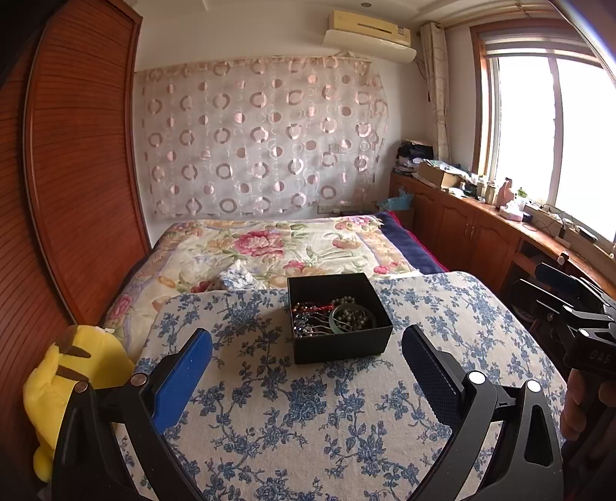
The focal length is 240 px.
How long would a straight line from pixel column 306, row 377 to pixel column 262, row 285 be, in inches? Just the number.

24.6

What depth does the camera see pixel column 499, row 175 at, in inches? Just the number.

57.4

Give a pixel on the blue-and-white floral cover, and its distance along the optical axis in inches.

column 308, row 424, 8.7 inches

